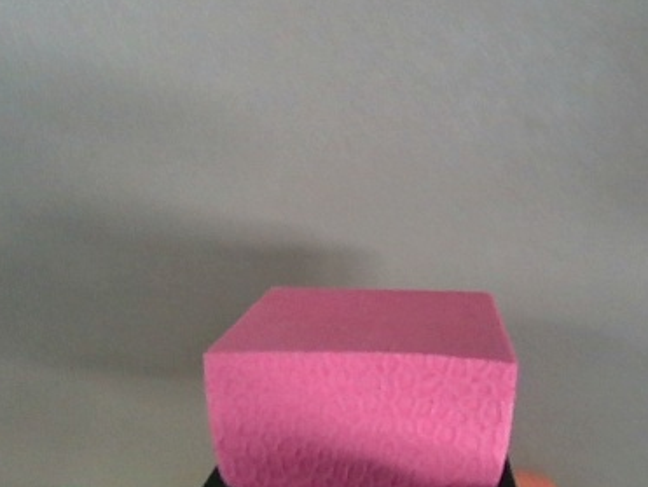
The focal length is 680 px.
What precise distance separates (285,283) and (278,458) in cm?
13.7

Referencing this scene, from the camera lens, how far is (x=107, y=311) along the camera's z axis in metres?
0.272

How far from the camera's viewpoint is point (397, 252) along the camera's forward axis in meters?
0.266

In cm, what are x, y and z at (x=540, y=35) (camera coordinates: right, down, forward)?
(8.2, -7.9, 24.8)

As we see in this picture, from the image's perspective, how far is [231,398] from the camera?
0.434 feet

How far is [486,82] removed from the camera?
252 millimetres

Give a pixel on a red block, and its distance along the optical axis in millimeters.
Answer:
(362, 451), 131 millimeters

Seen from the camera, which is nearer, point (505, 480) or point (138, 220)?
point (505, 480)

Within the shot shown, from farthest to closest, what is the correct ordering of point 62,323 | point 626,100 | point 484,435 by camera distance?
1. point 62,323
2. point 626,100
3. point 484,435

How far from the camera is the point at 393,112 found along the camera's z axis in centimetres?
25.5

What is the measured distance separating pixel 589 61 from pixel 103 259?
0.656ft

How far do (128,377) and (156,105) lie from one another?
0.107 meters

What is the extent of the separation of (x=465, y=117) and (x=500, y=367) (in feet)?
0.497

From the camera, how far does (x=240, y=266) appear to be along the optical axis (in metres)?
0.267

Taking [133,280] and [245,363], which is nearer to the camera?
[245,363]

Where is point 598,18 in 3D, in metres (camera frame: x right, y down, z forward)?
(0.104, -0.086, 0.247)

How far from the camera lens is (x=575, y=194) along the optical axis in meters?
0.261

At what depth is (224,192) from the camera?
26.2 cm
